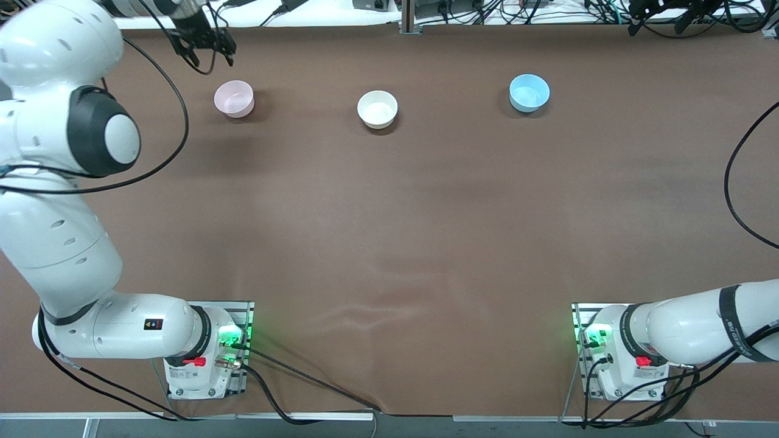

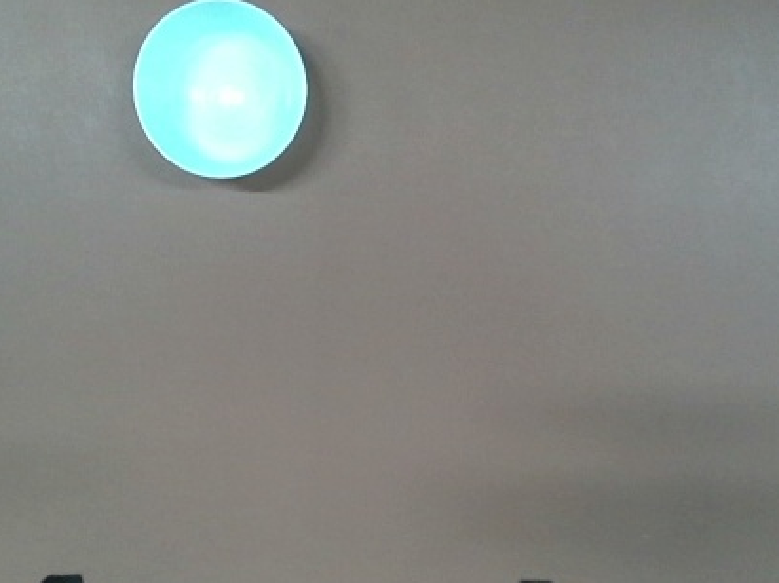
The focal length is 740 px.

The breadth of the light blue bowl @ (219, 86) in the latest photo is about 12.5 centimeters.
